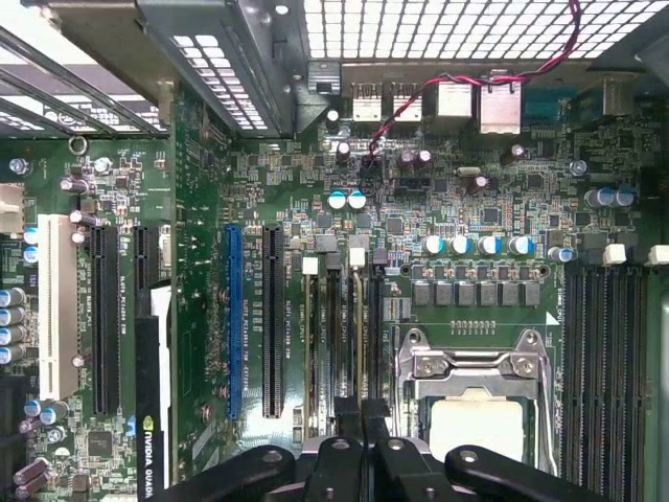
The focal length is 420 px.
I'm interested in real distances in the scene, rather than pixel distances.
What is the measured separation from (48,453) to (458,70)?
0.26 metres

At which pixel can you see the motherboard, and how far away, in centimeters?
(209, 158), 15.7 centimeters

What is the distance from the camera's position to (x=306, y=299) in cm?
18.3

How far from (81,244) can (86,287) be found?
21 millimetres

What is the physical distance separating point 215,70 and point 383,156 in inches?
3.74

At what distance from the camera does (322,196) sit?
19.9 cm

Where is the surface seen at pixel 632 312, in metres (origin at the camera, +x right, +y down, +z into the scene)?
(0.143, 0.026, 0.195)

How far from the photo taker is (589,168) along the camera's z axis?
198 millimetres

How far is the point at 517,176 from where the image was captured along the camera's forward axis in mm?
198

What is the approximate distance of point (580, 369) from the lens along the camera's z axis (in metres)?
0.20

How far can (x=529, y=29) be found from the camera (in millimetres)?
139

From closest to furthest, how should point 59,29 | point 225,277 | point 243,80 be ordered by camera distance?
point 59,29 < point 243,80 < point 225,277

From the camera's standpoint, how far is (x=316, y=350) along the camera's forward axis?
0.20 meters

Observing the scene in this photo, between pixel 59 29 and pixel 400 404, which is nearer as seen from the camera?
pixel 59 29

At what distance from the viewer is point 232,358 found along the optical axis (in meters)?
0.19

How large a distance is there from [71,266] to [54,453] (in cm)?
9.5

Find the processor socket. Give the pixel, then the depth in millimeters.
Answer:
(477, 418), 193 millimeters

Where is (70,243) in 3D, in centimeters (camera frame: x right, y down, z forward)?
(-12.4, -0.7, 19.4)

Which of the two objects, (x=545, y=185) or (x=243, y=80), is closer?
(x=243, y=80)
